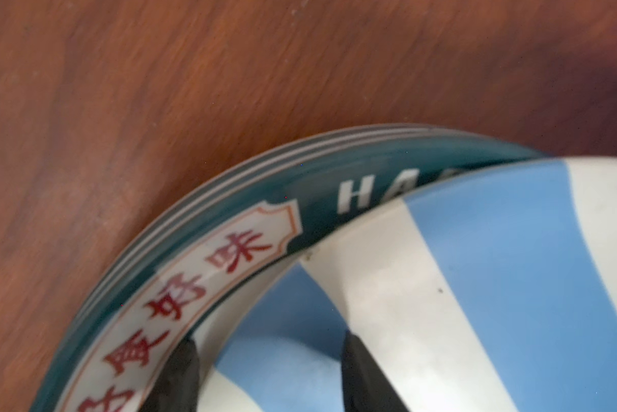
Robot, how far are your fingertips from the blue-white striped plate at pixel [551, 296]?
74 mm
